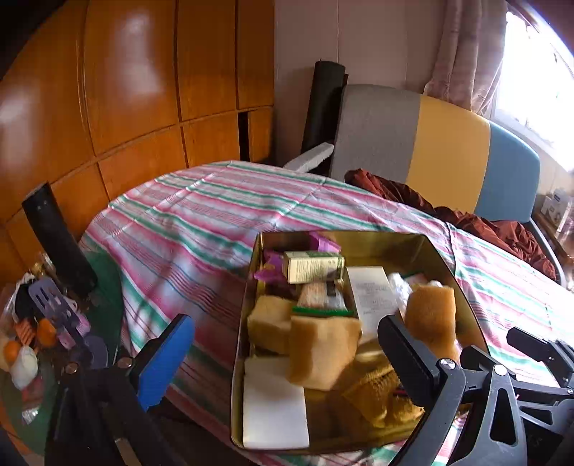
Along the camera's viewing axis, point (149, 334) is 23.4 centimetres out.
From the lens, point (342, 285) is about 26.2 centimetres away.
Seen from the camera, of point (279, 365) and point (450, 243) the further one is point (450, 243).
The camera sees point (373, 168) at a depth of 93.0 centimetres.
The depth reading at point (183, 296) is 28.7 centimetres.
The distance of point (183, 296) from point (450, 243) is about 51.8 centimetres.
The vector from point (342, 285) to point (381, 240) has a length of 12.2 centimetres.
